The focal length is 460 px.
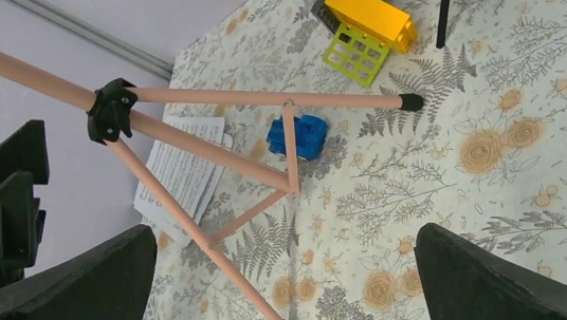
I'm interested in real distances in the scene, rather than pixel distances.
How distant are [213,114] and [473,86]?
1.722 feet

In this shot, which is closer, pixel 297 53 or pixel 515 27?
pixel 515 27

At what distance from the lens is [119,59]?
3.568 ft

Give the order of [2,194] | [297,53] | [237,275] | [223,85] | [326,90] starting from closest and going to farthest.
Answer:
[2,194] → [237,275] → [326,90] → [297,53] → [223,85]

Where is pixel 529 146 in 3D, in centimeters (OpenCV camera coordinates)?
(21.9, -1.2, 40.4)

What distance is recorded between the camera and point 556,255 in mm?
355

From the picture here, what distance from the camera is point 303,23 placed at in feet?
2.467

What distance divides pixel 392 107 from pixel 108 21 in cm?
77.9

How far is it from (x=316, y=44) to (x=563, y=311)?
66.0cm

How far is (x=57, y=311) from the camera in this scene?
0.284 feet

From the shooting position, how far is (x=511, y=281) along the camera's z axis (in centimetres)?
9.1

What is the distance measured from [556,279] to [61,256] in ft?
2.746

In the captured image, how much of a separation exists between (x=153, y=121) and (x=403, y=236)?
0.273 metres

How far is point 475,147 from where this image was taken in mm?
443

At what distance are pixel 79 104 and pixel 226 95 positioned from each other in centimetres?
13.2

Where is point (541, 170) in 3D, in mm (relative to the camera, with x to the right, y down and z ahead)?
(221, 9, 388)

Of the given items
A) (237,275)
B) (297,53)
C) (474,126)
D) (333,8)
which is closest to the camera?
(474,126)

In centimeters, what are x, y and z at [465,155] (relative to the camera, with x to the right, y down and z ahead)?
(17.9, -0.4, 44.7)

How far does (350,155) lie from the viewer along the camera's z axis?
0.566 m

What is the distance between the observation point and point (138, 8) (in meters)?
0.990

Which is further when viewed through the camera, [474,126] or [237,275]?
[237,275]

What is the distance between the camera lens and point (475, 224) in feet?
1.361

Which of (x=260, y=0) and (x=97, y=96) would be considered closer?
(x=97, y=96)
